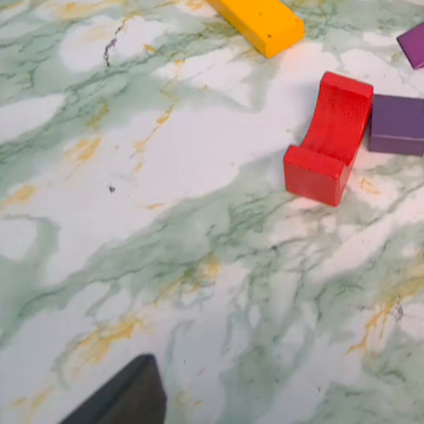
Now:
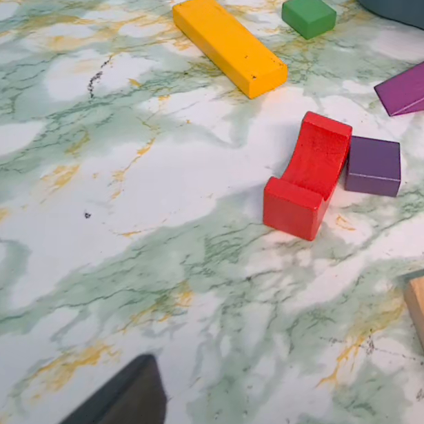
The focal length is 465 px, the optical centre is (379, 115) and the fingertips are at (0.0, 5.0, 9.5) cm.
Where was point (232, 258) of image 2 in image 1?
[257, 227]
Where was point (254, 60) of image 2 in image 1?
[268, 17]
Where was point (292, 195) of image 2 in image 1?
[312, 163]
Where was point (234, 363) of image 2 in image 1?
[264, 333]
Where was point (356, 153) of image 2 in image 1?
[378, 113]
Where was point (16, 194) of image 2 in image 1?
[42, 171]
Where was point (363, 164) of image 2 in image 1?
[386, 124]
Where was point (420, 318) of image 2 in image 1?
out of view
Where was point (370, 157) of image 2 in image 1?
[393, 117]
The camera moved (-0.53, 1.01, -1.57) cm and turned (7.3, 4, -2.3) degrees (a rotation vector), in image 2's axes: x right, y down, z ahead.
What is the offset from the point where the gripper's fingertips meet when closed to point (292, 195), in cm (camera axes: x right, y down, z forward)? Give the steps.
In image 1: (312, 163)
Lens distortion: small
Corrected for the turn = (312, 163) rotated by (-7.3, -4, 2.3) degrees = (273, 222)
Disparity in y = 222 - 195 = 27 px
Pixels from centre = 222 - 115 = 107 px
Depth = (focal length * move down - pixels from centre * move ahead) / disparity = (465 * 1.01 - 107 * (-1.57)) / 27 = (469.65 - (-167.99)) / 27 = 637.64 / 27 = 23.6 cm
Right of the camera: about -4.4 cm
Down from the camera: about 3.8 cm
Offset = (right, down, depth) - fingertips = (-4.4, 3.8, 23.6) - (0.0, 5.0, 9.5) = (-4.4, -1.2, 14.1) cm
Would the fingertips close on that exact spot? no
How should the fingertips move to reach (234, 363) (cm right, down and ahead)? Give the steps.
In image 1: (264, 333)
Lens distortion: small
Corrected for the turn = (264, 333) rotated by (-7.3, -4, 2.3) degrees = (208, 410)
Disparity in y = 410 - 363 = 47 px
Pixels from centre = 410 - 115 = 295 px
Depth = (focal length * move down - pixels from centre * move ahead) / disparity = (465 * 1.01 - 295 * (-1.57)) / 47 = (469.65 - (-463.15)) / 47 = 932.8 / 47 = 19.8 cm
Right of the camera: about -6.2 cm
Down from the camera: about 9.9 cm
Offset = (right, down, depth) - fingertips = (-6.2, 9.9, 19.8) - (0.0, 5.0, 9.5) = (-6.2, 4.9, 10.3) cm
Would the fingertips close on that exact spot? no
